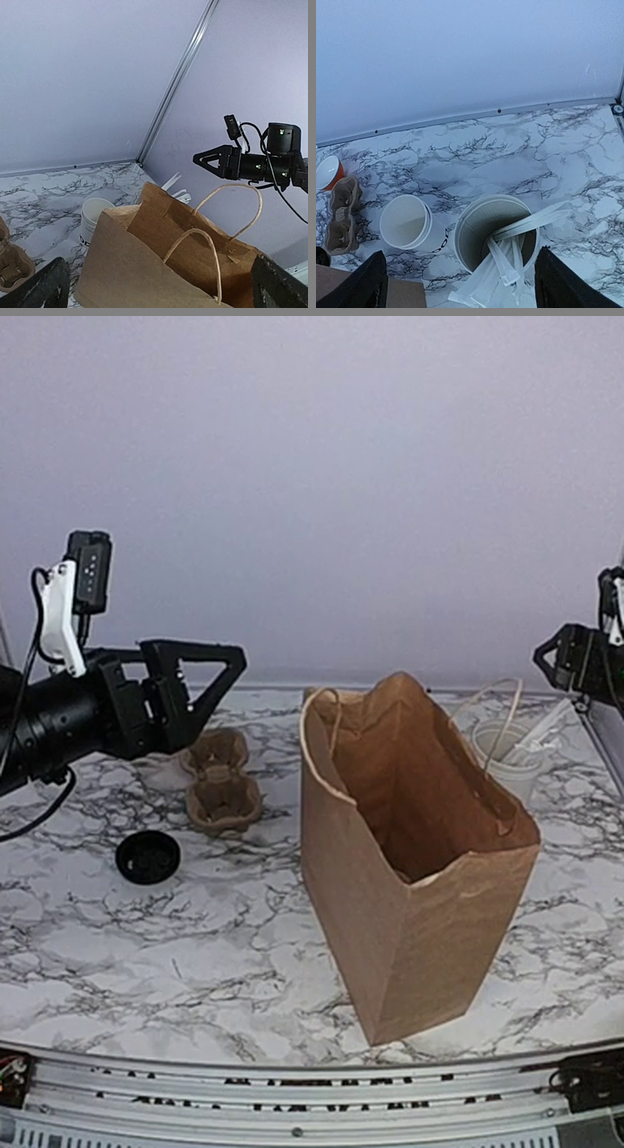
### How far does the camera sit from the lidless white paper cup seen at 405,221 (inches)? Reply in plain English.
The range from the camera to the lidless white paper cup seen at 405,221 is 14.2 in.

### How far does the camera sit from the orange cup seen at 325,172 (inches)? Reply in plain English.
The range from the camera to the orange cup seen at 325,172 is 23.6 in.

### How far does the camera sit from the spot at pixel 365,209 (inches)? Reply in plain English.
The range from the camera to the spot at pixel 365,209 is 20.2 in.

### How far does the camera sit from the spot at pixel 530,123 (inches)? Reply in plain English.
The range from the camera to the spot at pixel 530,123 is 20.1 in.

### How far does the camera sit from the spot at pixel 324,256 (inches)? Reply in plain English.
The range from the camera to the spot at pixel 324,256 is 17.7 in.

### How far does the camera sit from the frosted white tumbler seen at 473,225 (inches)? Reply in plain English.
The range from the camera to the frosted white tumbler seen at 473,225 is 11.9 in.

